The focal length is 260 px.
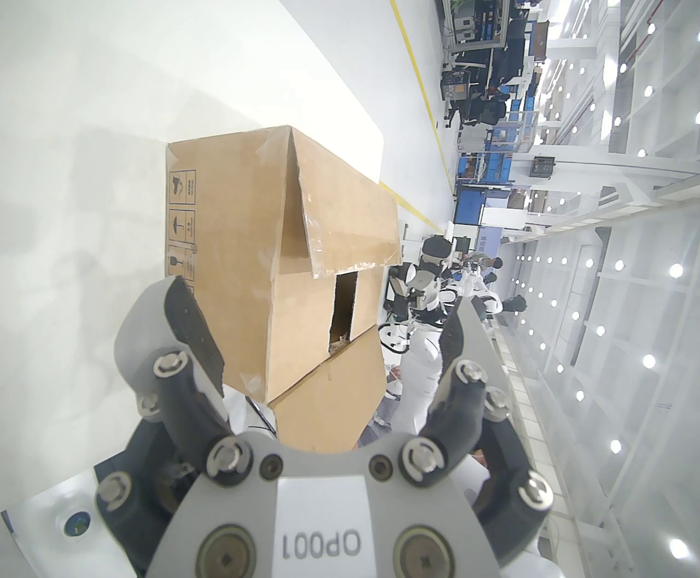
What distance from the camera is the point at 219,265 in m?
0.243

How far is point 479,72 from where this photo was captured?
395.3 cm

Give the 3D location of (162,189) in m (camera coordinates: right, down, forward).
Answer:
(-0.182, -0.102, 0.273)

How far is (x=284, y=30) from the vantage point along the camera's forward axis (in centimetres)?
37.0

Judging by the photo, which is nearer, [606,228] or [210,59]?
[210,59]

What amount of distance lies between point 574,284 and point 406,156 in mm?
6546

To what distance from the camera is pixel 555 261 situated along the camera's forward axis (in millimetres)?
6947

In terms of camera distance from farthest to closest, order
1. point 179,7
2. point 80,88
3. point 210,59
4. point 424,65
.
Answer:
1. point 424,65
2. point 210,59
3. point 179,7
4. point 80,88

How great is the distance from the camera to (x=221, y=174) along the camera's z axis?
0.233 m

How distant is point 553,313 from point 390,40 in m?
7.672

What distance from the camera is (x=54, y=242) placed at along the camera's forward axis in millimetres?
203

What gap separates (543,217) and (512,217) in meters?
0.816

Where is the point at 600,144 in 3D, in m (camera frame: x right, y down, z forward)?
(6.338, -3.310, 5.643)

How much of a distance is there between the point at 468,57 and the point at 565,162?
14.631 ft

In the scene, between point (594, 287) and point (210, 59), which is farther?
point (594, 287)

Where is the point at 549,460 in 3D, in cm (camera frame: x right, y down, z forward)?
(531.7, 429.8, 598.4)

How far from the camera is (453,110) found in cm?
466.7

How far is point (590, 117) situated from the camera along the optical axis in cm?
568.0

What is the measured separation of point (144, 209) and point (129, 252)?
0.046 meters

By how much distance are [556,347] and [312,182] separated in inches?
345.61

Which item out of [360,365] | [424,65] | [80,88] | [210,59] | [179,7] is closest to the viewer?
[80,88]

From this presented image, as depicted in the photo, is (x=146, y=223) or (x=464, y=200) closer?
(x=146, y=223)

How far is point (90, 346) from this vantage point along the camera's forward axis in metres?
0.241
